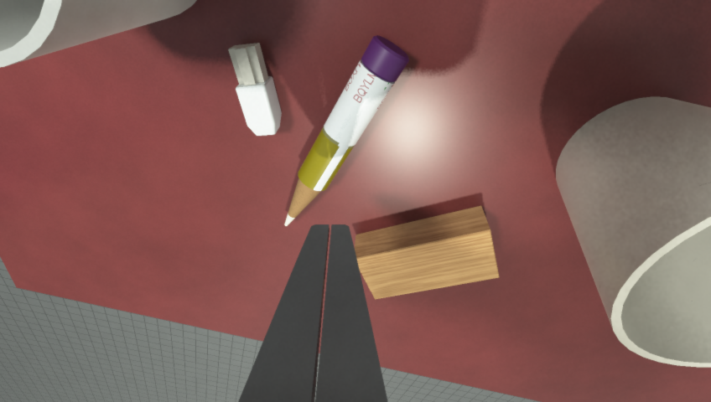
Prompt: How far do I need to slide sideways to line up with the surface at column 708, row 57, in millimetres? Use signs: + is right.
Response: 156

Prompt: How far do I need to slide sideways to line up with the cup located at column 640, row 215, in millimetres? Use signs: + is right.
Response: 101

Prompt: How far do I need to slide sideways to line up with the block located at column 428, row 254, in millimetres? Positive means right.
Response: 51

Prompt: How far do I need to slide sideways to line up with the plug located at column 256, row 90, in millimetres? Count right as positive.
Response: -33

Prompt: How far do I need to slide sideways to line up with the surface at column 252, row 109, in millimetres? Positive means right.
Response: -36

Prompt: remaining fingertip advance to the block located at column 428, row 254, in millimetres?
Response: 26

